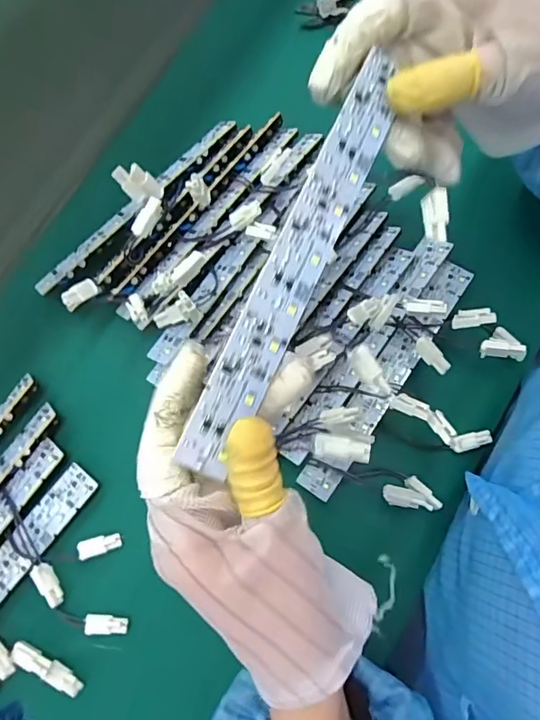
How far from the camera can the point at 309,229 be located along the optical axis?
0.682 feet

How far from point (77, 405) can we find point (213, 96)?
31.2cm

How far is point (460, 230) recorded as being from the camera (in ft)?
1.25

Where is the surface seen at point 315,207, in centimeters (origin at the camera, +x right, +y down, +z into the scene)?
(1.9, -6.3, 20.9)

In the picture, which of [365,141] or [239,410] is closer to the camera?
[239,410]

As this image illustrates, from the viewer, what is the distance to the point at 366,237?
0.37 metres

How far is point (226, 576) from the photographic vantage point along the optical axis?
0.600 ft

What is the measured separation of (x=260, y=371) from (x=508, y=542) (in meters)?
0.13

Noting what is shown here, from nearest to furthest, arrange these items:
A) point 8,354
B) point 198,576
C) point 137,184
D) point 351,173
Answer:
point 198,576, point 351,173, point 137,184, point 8,354

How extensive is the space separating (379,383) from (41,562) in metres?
0.25

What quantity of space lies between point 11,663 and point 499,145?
406 millimetres

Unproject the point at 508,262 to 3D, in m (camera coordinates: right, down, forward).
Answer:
(0.180, -0.074, 0.381)

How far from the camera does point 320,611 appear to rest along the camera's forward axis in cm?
19.2

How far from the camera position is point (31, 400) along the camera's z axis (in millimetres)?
353

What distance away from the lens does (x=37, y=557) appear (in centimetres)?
33.0

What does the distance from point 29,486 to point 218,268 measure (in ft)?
0.65

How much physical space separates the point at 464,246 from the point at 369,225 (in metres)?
0.08

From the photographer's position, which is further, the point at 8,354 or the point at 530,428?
the point at 8,354

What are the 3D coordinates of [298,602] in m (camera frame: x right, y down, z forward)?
(0.011, 0.090, 0.188)

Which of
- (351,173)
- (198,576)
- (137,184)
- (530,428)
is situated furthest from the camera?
(137,184)

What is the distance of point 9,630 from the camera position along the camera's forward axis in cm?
32.4

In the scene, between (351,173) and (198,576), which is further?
(351,173)

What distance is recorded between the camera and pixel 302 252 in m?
0.21
